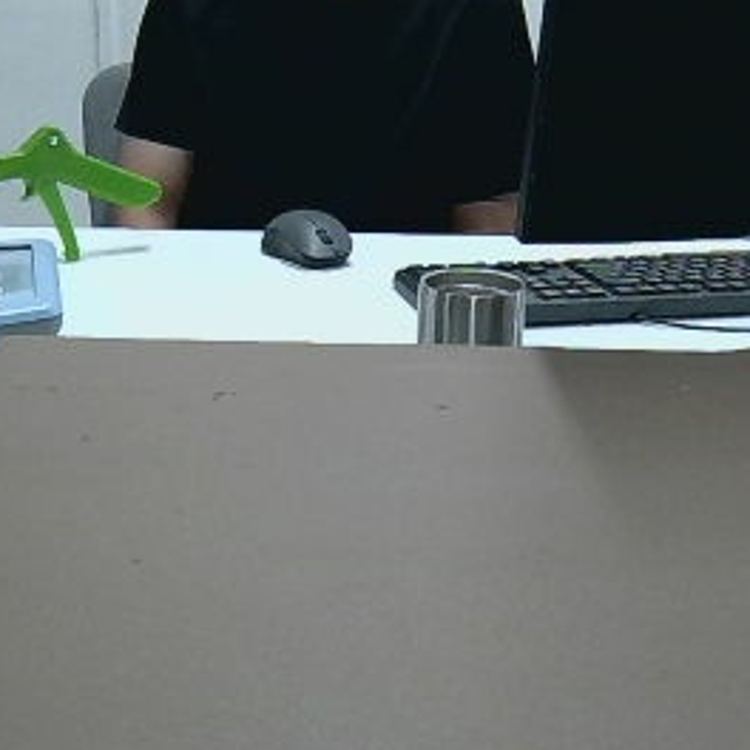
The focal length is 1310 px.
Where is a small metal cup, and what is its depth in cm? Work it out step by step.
Position in the image: (461, 302)
Edges: (419, 306), (524, 306)
Apparent size = 524 - 419 = 105 px
True size ≈ 5.5 cm
Depth = focal length × true size / apparent size = 1310 × 5.5 / 105 = 68.6 cm
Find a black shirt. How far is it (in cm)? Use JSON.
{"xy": [373, 103], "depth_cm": 146.2}
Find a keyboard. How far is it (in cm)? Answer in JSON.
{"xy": [688, 285], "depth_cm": 110.5}
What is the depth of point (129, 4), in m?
2.417
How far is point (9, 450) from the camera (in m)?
0.533
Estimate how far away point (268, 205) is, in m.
1.511
